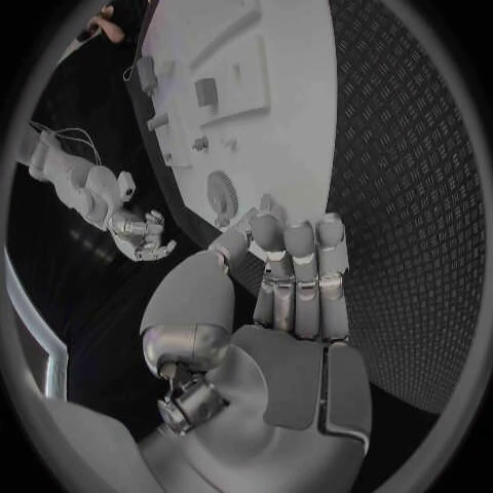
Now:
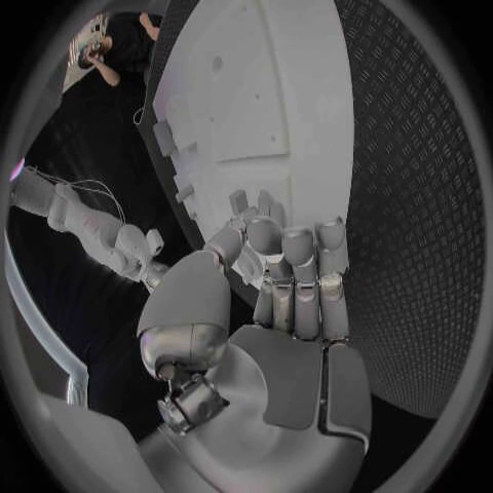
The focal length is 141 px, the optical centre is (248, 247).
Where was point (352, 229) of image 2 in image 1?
[346, 83]
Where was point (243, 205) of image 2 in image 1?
[211, 94]
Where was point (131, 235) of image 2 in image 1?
[102, 176]
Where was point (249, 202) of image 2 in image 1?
[218, 93]
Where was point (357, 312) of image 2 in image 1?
[367, 239]
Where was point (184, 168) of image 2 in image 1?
[163, 103]
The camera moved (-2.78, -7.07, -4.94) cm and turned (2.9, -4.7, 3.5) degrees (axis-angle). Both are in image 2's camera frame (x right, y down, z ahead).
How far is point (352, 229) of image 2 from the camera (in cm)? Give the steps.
In image 1: (346, 83)
Lens distortion: too large to triangulate
Depth ≈ 9.9 cm
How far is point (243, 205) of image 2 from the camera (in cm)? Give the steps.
In image 1: (211, 94)
Lens distortion: too large to triangulate
Depth ≈ 15.9 cm
